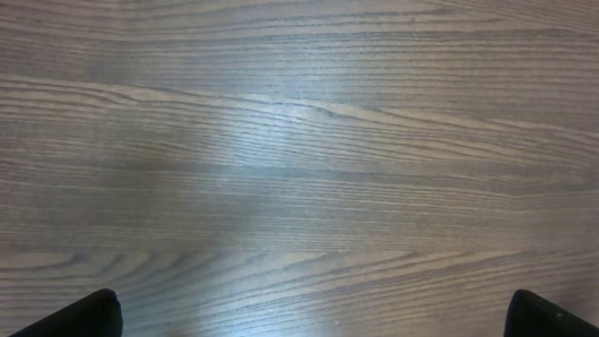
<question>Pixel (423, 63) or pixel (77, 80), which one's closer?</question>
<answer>Pixel (77, 80).</answer>
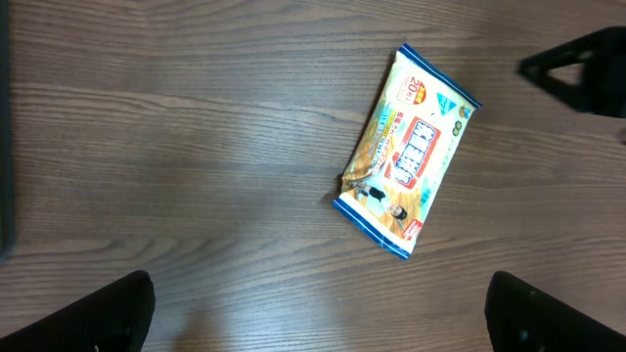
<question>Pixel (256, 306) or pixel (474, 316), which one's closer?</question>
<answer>Pixel (256, 306).</answer>
